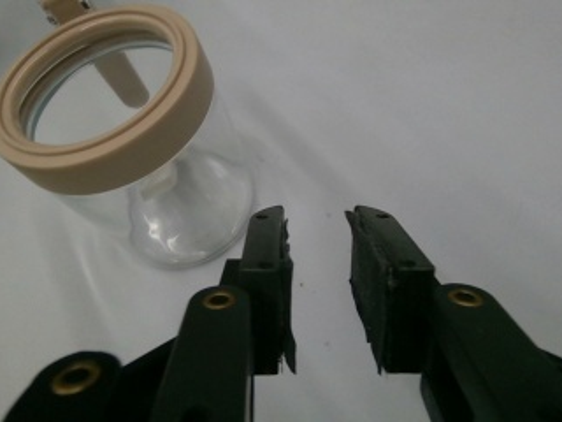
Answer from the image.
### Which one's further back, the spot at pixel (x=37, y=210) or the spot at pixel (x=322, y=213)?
spot at pixel (x=37, y=210)

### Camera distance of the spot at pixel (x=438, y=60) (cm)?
23.4

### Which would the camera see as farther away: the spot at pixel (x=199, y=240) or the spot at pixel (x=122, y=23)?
spot at pixel (x=199, y=240)

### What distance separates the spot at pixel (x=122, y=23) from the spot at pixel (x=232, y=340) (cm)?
13.6

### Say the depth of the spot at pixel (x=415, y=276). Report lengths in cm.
7.1

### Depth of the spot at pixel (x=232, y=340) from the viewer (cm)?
6.1

